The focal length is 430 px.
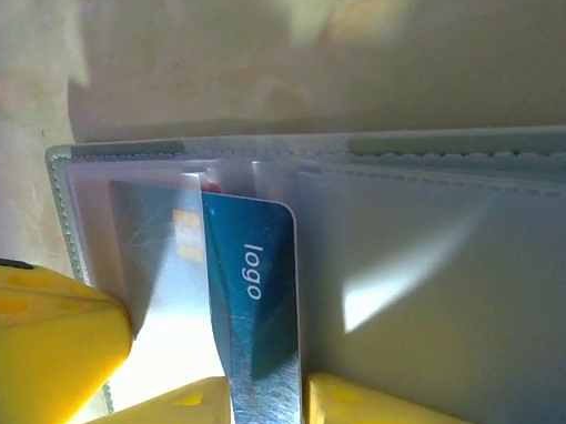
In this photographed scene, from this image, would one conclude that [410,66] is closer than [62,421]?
Yes

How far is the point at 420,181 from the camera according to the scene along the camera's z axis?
2.56 inches

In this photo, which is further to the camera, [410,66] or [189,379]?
[189,379]

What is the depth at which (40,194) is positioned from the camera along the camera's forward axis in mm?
154

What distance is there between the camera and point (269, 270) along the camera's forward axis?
0.080 meters

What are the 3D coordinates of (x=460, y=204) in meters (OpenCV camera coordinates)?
(0.025, -0.001, 0.063)

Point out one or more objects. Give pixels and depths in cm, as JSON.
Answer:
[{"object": "blue card", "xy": [251, 292], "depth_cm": 8.3}]

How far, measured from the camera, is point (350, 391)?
3.14 inches

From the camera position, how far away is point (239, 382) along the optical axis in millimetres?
93

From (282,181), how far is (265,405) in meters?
0.049

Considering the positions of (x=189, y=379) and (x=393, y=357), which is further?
(x=189, y=379)

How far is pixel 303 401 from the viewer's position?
8.8cm

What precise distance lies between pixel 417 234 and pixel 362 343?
25 millimetres

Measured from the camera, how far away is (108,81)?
0.110 m

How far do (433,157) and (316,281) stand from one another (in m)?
0.031

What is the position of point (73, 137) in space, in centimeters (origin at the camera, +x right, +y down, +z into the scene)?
(-6.3, -2.3, 12.8)

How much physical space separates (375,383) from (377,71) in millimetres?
55

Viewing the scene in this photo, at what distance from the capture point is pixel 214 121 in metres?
0.091
